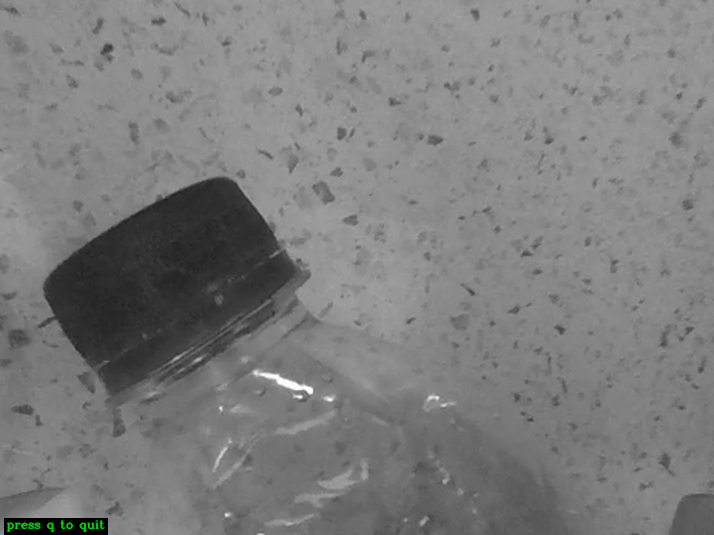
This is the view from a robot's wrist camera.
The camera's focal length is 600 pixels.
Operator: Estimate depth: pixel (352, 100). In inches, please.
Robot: That's 4.8 inches.
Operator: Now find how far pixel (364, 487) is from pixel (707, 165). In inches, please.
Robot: The distance is about 5.0 inches.
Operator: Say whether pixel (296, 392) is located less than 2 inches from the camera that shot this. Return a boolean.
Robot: False
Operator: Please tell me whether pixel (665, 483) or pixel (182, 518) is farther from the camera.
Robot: That's pixel (665, 483).
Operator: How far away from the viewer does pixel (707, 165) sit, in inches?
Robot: 6.4 inches, roughly.
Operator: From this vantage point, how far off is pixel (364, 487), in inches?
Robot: The camera is 4.5 inches from pixel (364, 487).
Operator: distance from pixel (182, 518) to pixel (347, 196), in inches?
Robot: It comes to 2.6 inches.
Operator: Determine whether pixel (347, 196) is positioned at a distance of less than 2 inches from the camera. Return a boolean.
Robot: False
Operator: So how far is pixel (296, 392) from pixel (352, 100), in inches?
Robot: Close to 2.3 inches.
